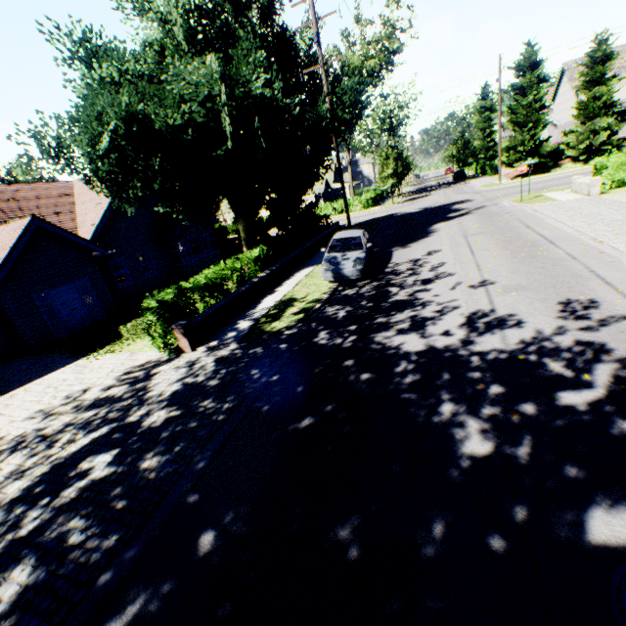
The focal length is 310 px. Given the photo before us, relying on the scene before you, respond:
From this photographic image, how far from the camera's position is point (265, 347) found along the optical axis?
8.76m

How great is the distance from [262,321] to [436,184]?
57.5m

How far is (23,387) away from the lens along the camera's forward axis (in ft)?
32.9

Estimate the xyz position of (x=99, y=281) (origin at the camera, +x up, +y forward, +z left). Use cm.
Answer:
(164, 1614, 1102)

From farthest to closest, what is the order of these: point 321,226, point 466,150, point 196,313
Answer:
point 466,150, point 321,226, point 196,313

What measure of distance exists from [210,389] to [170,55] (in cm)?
1386

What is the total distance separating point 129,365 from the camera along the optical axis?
9.85 m

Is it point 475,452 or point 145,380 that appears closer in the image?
point 475,452

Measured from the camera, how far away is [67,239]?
14.9 metres

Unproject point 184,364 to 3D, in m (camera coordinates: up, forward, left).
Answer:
(-1.47, 8.98, 3.69)

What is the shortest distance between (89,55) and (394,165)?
1197 inches

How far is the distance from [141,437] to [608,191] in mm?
26048

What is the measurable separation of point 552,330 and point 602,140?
3672 cm

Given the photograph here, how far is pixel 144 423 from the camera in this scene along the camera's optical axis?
661 cm

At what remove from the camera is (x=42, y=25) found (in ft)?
41.0

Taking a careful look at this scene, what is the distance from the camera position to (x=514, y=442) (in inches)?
170

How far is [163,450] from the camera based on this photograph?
5668mm

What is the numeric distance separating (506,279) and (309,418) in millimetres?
7784

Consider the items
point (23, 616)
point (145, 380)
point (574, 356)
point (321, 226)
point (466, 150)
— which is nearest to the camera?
point (23, 616)

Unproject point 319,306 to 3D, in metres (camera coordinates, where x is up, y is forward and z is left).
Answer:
(0.22, 10.76, -0.22)

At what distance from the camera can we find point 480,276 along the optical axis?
33.9ft

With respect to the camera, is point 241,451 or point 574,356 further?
point 574,356

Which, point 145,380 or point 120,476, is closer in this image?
point 120,476
